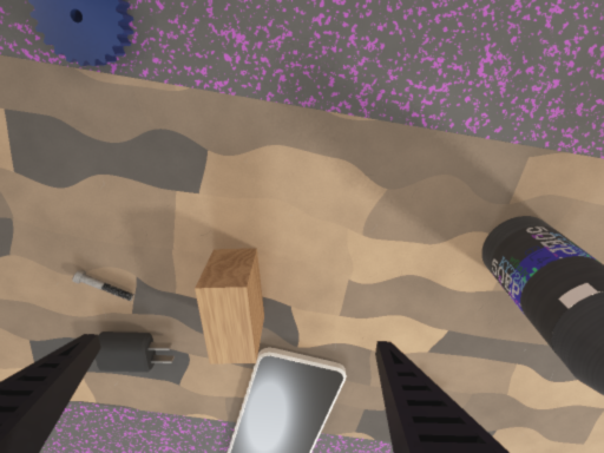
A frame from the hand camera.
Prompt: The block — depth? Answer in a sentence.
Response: I'd say 0.217 meters.

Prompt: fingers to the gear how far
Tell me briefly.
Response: Estimated at 0.172 meters.

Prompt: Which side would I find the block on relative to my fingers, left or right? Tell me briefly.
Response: Left for the block.

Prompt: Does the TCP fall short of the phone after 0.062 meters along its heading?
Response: yes

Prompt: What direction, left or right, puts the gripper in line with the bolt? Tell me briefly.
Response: My answer: left.

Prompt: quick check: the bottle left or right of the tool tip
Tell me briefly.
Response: From what I can see, right.

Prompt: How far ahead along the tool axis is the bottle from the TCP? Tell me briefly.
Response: Close to 0.050 meters.

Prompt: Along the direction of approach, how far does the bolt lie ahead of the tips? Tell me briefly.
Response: About 0.113 meters.

